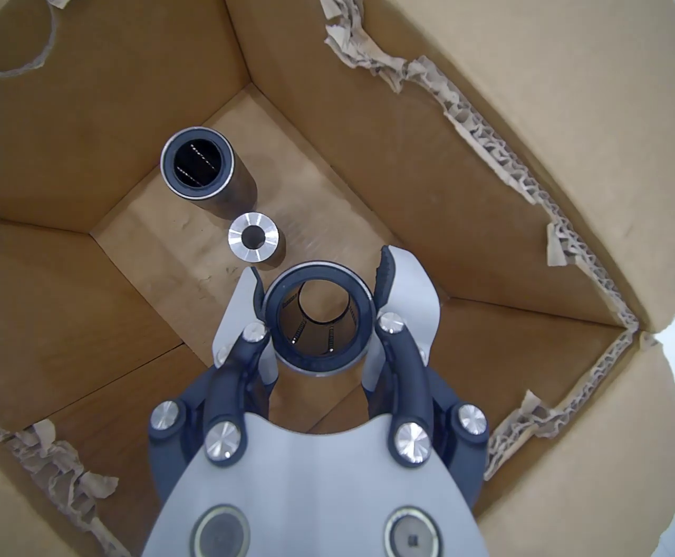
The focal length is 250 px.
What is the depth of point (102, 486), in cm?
10.0
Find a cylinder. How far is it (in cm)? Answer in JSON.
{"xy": [200, 165], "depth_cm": 18.9}
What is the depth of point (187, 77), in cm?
18.7
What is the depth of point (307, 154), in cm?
23.9
